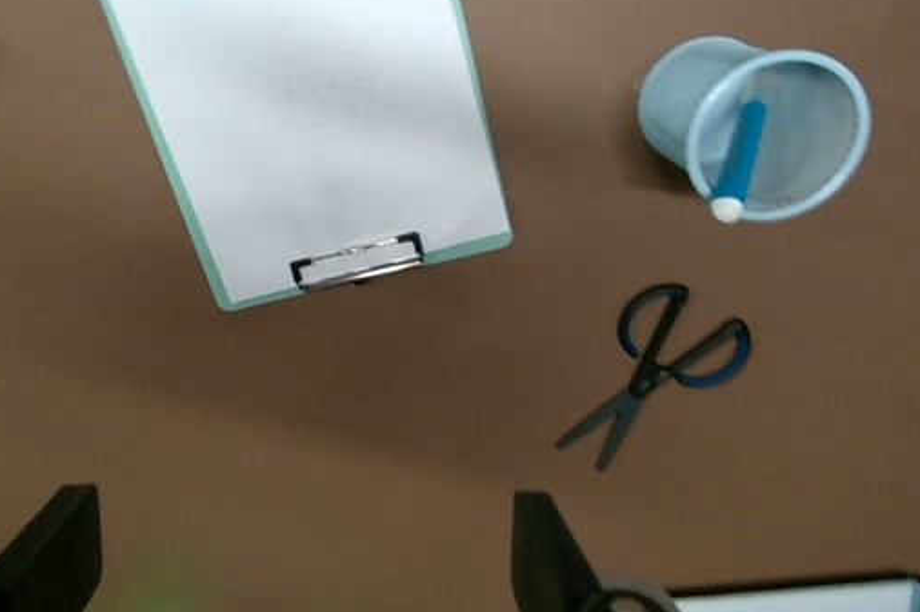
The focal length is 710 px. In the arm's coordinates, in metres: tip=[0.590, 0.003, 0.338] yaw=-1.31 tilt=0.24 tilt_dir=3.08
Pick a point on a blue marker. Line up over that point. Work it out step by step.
Blue marker: pixel (728, 198)
Where the gripper would land: (375, 173)
Offset right in the image ~ 0.186 m
Offset up in the image ~ 0.015 m, after correcting for the viewing angle (in raw pixels, the point is below the landing spot)
Image right, in the arm's axes = (cos(yaw), sin(yaw)) = (cos(-1.31), sin(-1.31)) = (0.258, -0.966)
Image up, in the arm's axes = (-sin(yaw), cos(yaw)) = (0.966, 0.258)
Move = offset right * image right + offset up * image up = 0.186 * (0.258, -0.966) + 0.015 * (0.966, 0.258) = (0.062, -0.176) m
Target = tip + move = (0.590, 0.003) + (0.062, -0.176) = (0.652, -0.173) m
Length of the move = sqrt(0.062**2 + (-0.176)**2) = 0.187 m
Already lined up (within 0.02 m)? 0.187 >= 0.02, so no
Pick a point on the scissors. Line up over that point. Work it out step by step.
Scissors: pixel (651, 375)
Where the gripper would land: (375, 173)
Offset right in the image ~ 0.203 m
Offset up in the image ~ -0.149 m
Image right, in the arm's axes = (cos(yaw), sin(yaw)) = (cos(-1.31), sin(-1.31)) = (0.258, -0.966)
Image up, in the arm's axes = (-sin(yaw), cos(yaw)) = (0.966, 0.258)
Move = offset right * image right + offset up * image up = 0.203 * (0.258, -0.966) + (-0.149) * (0.966, 0.258) = (-0.092, -0.235) m
Target = tip + move = (0.590, 0.003) + (-0.092, -0.235) = (0.498, -0.232) m
Length of the move = sqrt((-0.092)**2 + (-0.235)**2) = 0.252 m
Already lined up (within 0.02 m)? 0.252 >= 0.02, so no
